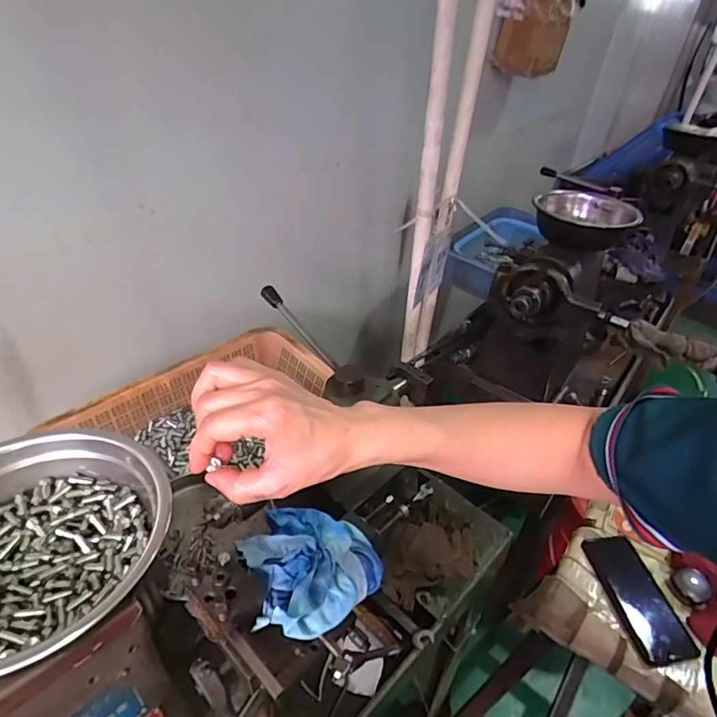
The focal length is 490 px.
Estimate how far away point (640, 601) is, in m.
0.627
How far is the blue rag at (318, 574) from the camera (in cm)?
42.5
